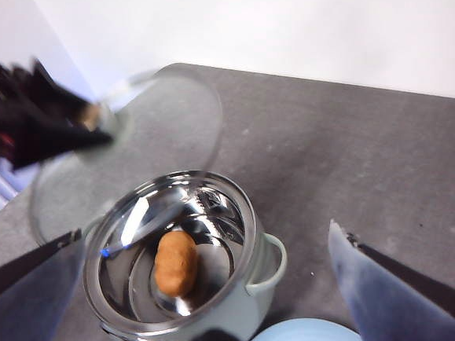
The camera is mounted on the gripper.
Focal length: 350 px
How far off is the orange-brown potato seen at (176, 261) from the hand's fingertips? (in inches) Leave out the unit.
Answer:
14
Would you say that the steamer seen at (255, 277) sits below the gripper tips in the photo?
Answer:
Yes
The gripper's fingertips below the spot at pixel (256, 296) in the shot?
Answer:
No
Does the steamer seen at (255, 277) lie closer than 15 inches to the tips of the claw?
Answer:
Yes
